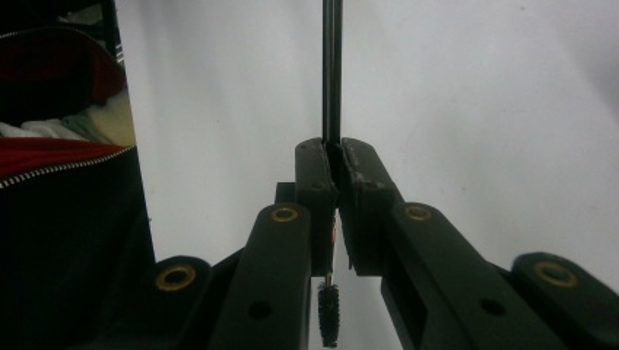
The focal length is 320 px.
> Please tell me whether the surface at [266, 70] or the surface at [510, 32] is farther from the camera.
The surface at [266, 70]
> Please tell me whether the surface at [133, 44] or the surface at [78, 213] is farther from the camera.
The surface at [133, 44]
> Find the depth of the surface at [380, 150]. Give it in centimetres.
About 17.7 centimetres
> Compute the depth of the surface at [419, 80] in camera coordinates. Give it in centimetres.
About 17.9 centimetres
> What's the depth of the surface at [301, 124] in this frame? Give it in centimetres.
About 19.7 centimetres
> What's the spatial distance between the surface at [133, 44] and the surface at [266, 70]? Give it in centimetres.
About 13.4 centimetres
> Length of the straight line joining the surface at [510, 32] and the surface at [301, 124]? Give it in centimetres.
About 12.5 centimetres
